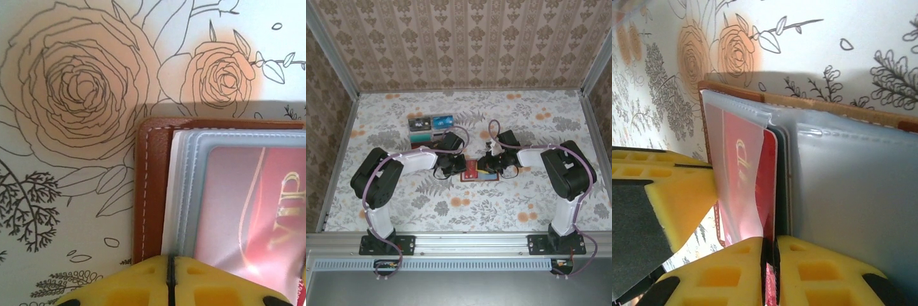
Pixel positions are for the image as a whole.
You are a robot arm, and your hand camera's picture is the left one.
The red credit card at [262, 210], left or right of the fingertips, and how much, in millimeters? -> right: 31
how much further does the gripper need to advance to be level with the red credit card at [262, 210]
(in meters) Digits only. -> 0.008
